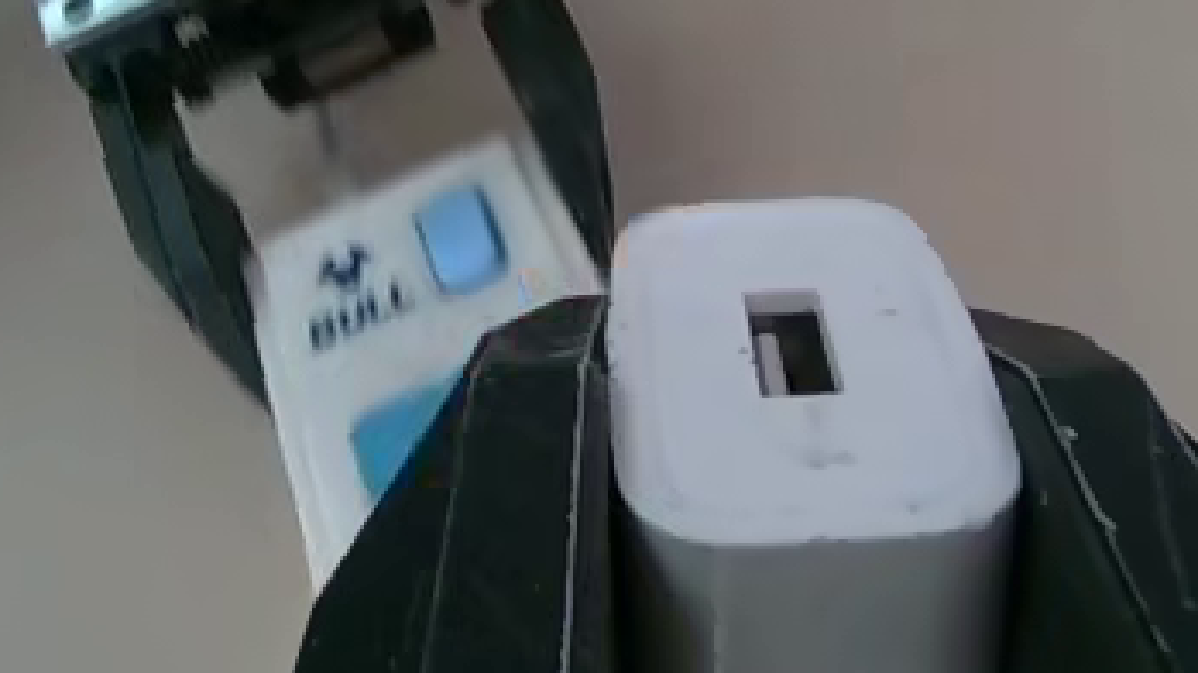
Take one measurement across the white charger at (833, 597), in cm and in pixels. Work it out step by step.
Physical span ≈ 1.9 cm
Edge pixels: (637, 607), (1004, 590)
Apparent span = √((1004 - 637)² + (607 - 590)²) = 367 px
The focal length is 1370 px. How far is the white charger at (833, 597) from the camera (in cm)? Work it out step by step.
Depth = focal length · physical span / apparent span = 1370 · 1.9 / 367 = 7.1 cm
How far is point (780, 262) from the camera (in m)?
0.087
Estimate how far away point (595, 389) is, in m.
0.079
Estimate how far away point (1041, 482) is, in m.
0.071
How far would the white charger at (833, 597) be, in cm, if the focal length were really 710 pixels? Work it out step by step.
Depth = focal length · physical span / apparent span = 710 · 1.9 / 367 = 3.7 cm
